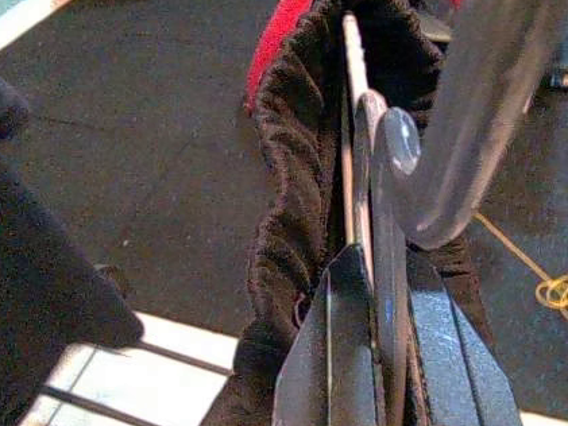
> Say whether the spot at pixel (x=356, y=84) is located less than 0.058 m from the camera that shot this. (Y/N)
N
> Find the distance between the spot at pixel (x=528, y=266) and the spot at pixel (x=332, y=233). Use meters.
1.010 m
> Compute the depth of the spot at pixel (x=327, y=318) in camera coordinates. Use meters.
0.079 m
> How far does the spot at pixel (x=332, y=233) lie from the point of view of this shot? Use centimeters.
12.9 cm
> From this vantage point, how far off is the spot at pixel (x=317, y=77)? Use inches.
5.4 in
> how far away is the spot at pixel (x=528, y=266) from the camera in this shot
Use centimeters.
102.4 cm
